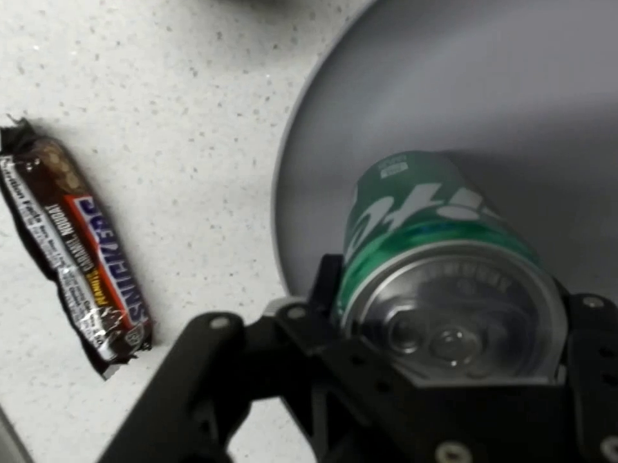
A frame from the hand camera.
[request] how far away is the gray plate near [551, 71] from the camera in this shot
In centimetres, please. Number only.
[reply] 19.6
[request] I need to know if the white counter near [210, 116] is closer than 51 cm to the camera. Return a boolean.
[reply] True
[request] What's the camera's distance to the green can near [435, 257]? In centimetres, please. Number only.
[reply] 11.9
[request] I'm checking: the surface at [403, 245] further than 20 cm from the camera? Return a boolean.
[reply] False
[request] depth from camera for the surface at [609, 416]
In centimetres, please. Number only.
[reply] 7.3
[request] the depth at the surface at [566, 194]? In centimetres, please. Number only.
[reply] 21.8
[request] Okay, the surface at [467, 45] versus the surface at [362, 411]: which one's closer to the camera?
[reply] surface at [362, 411]
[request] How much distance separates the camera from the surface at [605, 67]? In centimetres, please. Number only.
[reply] 19.3
